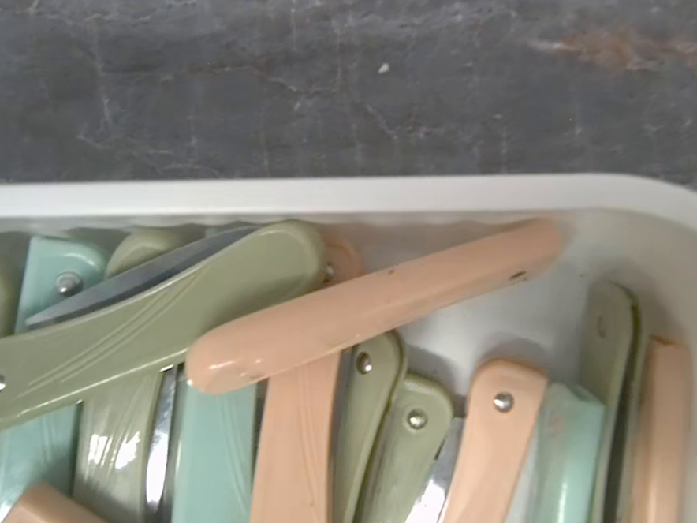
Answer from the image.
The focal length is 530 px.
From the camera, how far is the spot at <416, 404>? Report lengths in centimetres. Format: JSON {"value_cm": 15.4}
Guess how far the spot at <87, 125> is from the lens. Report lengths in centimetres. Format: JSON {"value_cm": 17.6}
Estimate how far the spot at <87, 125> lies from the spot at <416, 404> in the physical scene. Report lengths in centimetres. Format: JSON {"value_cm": 13.0}
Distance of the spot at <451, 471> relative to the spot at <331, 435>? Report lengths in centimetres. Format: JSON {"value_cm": 3.8}
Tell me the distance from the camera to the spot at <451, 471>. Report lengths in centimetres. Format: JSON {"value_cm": 15.6}
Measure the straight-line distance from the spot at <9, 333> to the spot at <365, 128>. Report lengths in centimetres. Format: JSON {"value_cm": 11.5}
